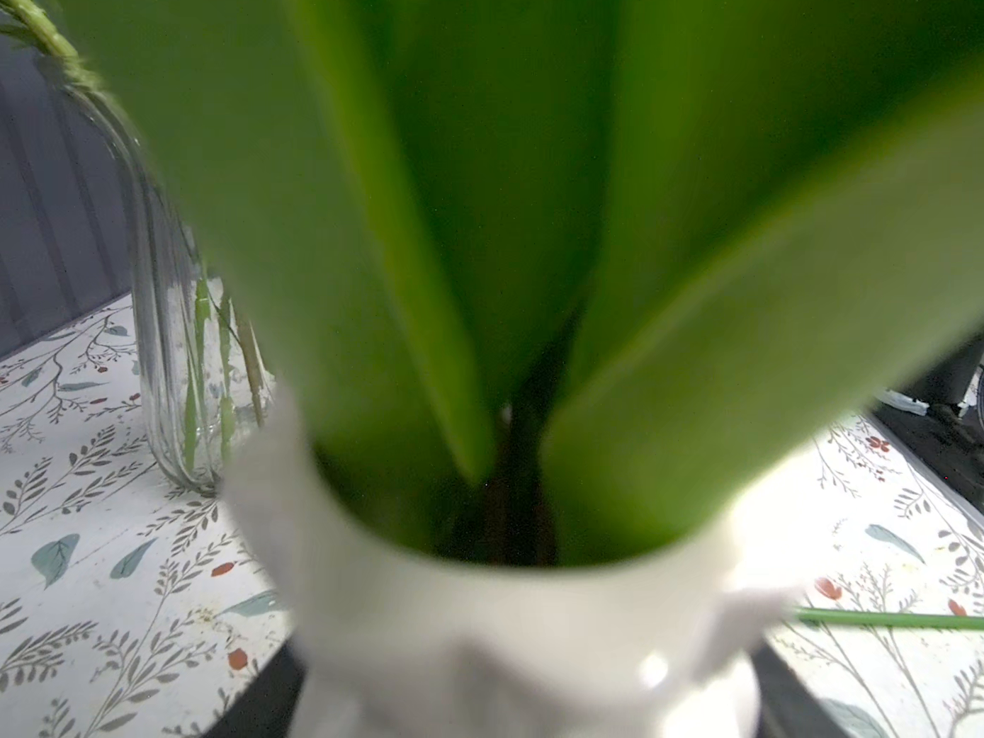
<question>distance from fingertips to the white ceramic vase?</question>
<answer>5.1 centimeters</answer>
